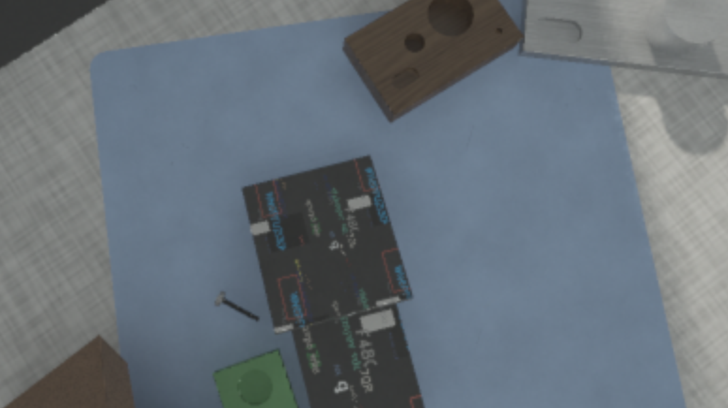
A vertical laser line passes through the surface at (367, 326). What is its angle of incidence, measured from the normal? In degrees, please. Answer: 0
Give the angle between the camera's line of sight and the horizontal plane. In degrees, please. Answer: 83
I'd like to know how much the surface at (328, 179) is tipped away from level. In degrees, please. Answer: 11
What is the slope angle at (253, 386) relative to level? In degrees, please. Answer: 1
